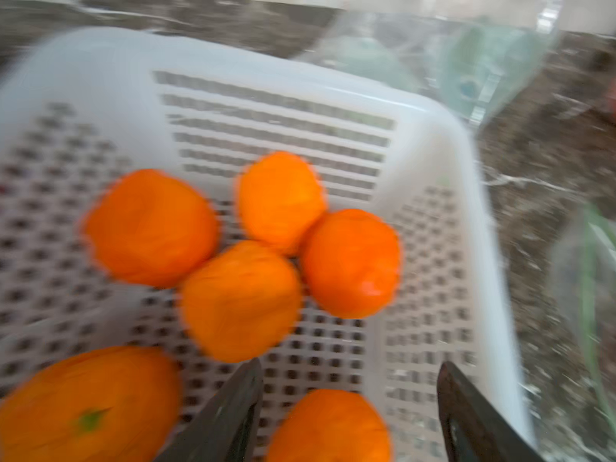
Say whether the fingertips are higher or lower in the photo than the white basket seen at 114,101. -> In the photo, the fingertips appear lower than the white basket seen at 114,101.
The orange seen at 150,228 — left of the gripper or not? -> yes
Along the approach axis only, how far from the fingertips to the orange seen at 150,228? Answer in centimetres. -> Roughly 6.9 centimetres.
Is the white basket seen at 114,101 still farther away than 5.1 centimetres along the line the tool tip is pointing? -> yes
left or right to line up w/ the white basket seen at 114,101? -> Confirmed: left.
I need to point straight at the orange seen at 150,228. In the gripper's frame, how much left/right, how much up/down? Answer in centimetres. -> You'd move 11.2 centimetres left and 2.2 centimetres up.
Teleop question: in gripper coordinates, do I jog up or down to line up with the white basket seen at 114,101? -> It's up in the gripper's frame.
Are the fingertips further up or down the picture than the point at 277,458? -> In the picture, the fingertips appear further up.
